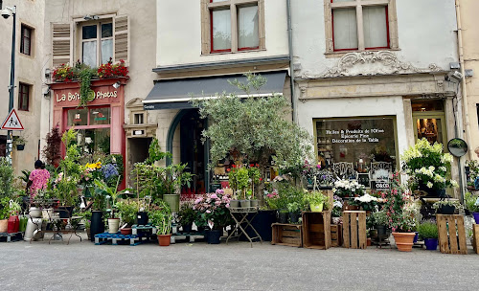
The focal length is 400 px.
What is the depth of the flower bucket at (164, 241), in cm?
791.8
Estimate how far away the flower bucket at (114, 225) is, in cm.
835.9
